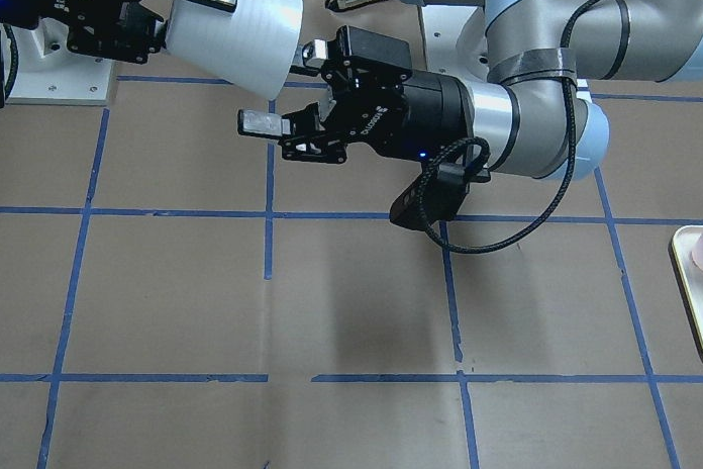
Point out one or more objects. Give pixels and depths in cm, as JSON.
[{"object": "grey plastic cup", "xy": [254, 49], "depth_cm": 49.2}]
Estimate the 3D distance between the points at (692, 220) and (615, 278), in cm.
15.6
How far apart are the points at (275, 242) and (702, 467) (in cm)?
58.9
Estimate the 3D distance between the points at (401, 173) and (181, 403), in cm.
44.9
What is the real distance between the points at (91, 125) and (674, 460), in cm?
89.5
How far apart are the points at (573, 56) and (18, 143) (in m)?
0.758
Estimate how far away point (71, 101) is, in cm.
104.8
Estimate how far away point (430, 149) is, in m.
0.584
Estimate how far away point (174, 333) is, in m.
0.874
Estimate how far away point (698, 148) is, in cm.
106.6
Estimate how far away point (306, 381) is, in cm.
85.2
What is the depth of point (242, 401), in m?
0.835
